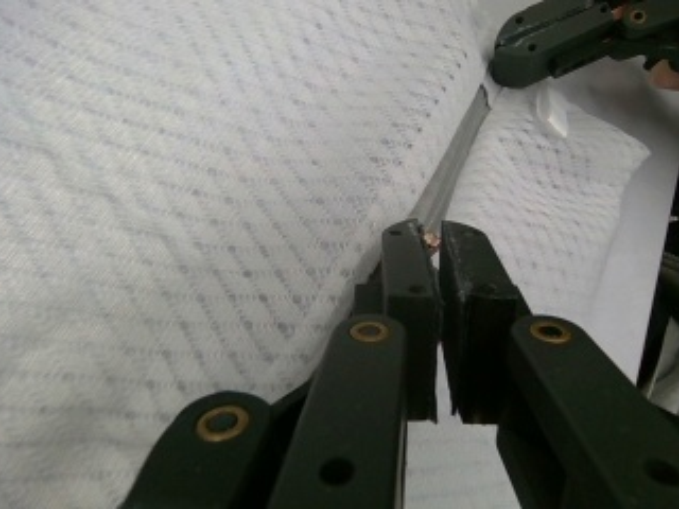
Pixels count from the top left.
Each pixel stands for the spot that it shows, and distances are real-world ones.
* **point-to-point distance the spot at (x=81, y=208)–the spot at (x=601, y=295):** 19.0 cm
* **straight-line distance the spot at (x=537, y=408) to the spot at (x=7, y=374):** 9.4 cm
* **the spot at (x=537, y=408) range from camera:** 6.0 cm
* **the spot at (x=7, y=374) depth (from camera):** 9.1 cm
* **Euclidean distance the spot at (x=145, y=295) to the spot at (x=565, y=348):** 8.7 cm
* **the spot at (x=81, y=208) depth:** 10.5 cm
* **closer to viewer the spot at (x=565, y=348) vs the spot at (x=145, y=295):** the spot at (x=565, y=348)
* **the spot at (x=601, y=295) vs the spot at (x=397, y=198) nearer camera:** the spot at (x=397, y=198)
